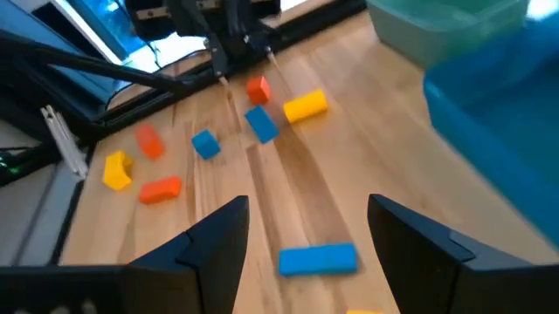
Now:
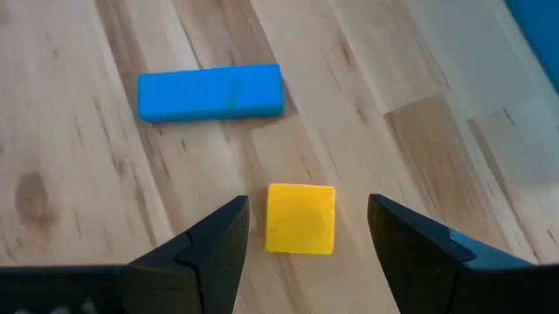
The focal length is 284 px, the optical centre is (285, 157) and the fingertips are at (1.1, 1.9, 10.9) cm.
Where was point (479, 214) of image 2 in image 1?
out of view
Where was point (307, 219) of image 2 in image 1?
out of view
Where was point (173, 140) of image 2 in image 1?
[294, 288]
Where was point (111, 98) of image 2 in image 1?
[264, 262]
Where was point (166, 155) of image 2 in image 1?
[290, 296]
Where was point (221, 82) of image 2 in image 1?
[321, 253]
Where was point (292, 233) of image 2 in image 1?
out of view
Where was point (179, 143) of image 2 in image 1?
[298, 289]
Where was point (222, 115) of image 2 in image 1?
[322, 272]
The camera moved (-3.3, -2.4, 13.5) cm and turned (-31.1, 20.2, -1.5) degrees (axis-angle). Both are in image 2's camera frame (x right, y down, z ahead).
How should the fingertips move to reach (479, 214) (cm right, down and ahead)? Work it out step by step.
In image 1: out of view, so can't triangulate
Depth by eye ≈ 15.8 cm
Right of the camera ≈ 11.0 cm
Down from the camera ≈ 3.2 cm
From the fingertips = (right, down, depth) - fingertips = (11.0, 3.2, 15.8) - (1.1, 1.9, 10.9) = (9.9, 1.3, 4.9) cm
Between the fingers? no
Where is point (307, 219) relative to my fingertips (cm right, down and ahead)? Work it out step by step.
In image 1: out of view, so can't triangulate
Depth by eye ≈ 14.0 cm
Right of the camera = (x - centre x) × depth / focal length = (307 - 285) × 14.0 / 284 = 1.1 cm
Down from the camera = (y - centre y) × depth / focal length = (219 - 157) × 14.0 / 284 = 3.1 cm
From the fingertips = (right, down, depth) - fingertips = (1.1, 3.1, 14.0) - (1.1, 1.9, 10.9) = (0.0, 1.2, 3.1) cm
Between the fingers? no
